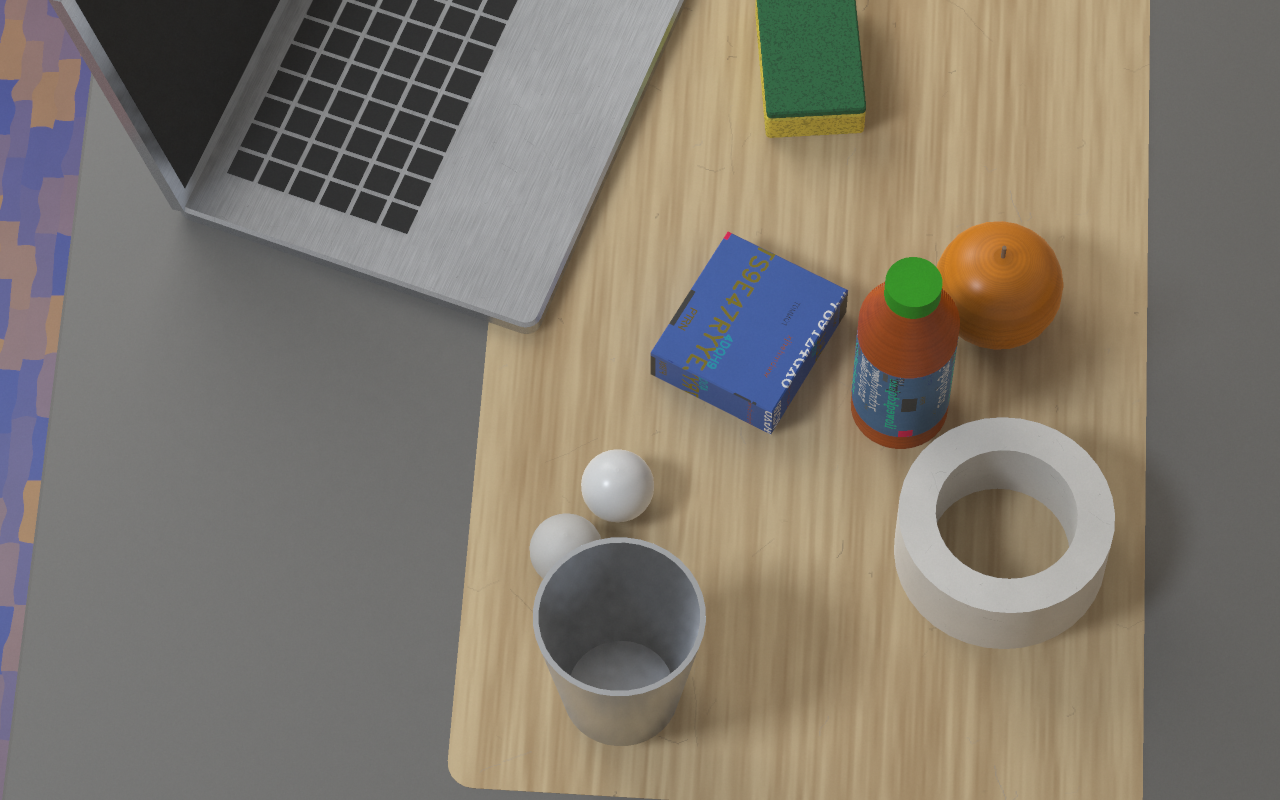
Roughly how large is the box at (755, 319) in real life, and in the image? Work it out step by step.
Real size ~ 9.3 cm
Edge pixels: (705, 401), (791, 262)
Size in pixels = sqrt((791 - 705)**2 + (401 - 262)**2) = 163 px
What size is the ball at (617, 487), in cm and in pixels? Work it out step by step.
Real size ~ 3.9 cm
Edge pixels: (617, 449), (617, 521)
Size in pixels = 521 - 449 = 72 px
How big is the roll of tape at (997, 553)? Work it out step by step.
Real size ~ 12.4 cm
Edge pixels: (976, 644), (1029, 421)
Size in pixels = sqrt((1029 - 976)**2 + (644 - 421)**2) = 229 px
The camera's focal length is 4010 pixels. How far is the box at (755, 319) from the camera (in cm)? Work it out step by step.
Depth = focal length * real size / size in pixels = 4010 * 9.3 / 163 = 228.8 cm
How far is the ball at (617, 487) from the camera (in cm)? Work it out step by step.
Depth = focal length * real size / size in pixels = 4010 * 3.9 / 72 = 217.2 cm
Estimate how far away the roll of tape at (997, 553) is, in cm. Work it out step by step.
Depth = focal length * real size / size in pixels = 4010 * 12.4 / 229 = 217.1 cm
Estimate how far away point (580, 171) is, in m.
2.28
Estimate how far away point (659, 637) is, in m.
2.14
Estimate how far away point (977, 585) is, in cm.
212.4
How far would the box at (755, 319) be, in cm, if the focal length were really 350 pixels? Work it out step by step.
Depth = focal length * real size / size in pixels = 350 * 9.3 / 163 = 20.0 cm
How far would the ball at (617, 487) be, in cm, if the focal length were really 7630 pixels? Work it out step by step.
Depth = focal length * real size / size in pixels = 7630 * 3.9 / 72 = 413.3 cm
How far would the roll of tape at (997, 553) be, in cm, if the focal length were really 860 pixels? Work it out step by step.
Depth = focal length * real size / size in pixels = 860 * 12.4 / 229 = 46.6 cm
